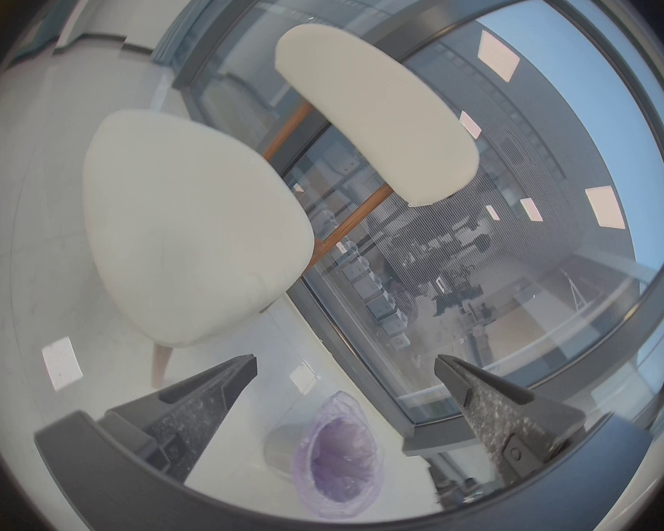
Operator: Is the spot at (247, 167) set back farther from the camera than the spot at (366, 148)?
Robot: yes
Operator: Next, the distance between the spot at (247, 167) and the spot at (424, 178). (Unit: cm) Round it. Say it as you would aloud.
Robot: thirty-three centimetres
Operator: Is the spot at (301, 374) at a shallower depth than the spot at (424, 178)?
Robot: no
Operator: is the spot at (366, 257) further away than 33 centimetres from cam
Robot: yes
Operator: please estimate depth for the spot at (424, 435)
(Unit: cm) Round it. Say it as you would aloud.
Robot: seventy centimetres
